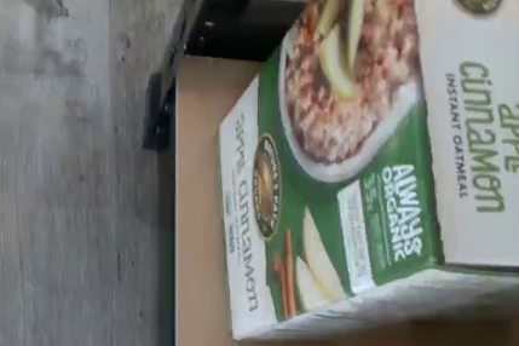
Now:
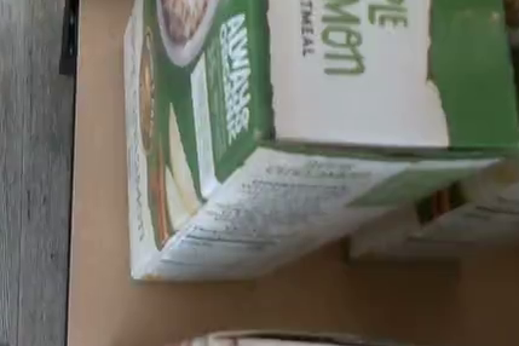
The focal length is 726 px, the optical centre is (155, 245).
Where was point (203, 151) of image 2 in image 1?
[356, 257]
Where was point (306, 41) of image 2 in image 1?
[461, 186]
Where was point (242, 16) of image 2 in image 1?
[411, 167]
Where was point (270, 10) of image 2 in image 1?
[434, 163]
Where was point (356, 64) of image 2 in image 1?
[498, 203]
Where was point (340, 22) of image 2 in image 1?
[485, 170]
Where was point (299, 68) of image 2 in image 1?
[458, 208]
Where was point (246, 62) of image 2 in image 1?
[415, 202]
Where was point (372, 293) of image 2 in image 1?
out of view
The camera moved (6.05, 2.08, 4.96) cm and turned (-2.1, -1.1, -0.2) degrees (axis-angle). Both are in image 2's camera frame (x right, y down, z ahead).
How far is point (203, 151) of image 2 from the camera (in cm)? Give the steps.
Match in image 1: (356, 257)
Lens distortion: small
Without the rotation = (356, 257) rotated by (2.1, 1.1, 0.2) degrees = (371, 231)
Disparity in x = 371 - 203 = 168 px
Pixels from centre = 371 - 155 = 216 px
Depth = (focal length × move right - pixels from centre × move ahead) / disparity = (726 × 6.05 - 216 × 4.96) / 168 = (4392.3 - 1071.36) / 168 = 3320.94 / 168 = 19.8 cm
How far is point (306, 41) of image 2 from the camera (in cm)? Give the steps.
Match in image 1: (461, 186)
Lens distortion: small
Without the rotation = (461, 186) rotated by (2.1, 1.1, 0.2) degrees = (479, 160)
Disparity in x = 479 - 306 = 173 px
Pixels from centre = 479 - 155 = 324 px
Depth = (focal length × move right - pixels from centre × move ahead) / disparity = (726 × 6.05 - 324 × 4.96) / 173 = (4392.3 - 1607.04) / 173 = 2785.26 / 173 = 16.1 cm
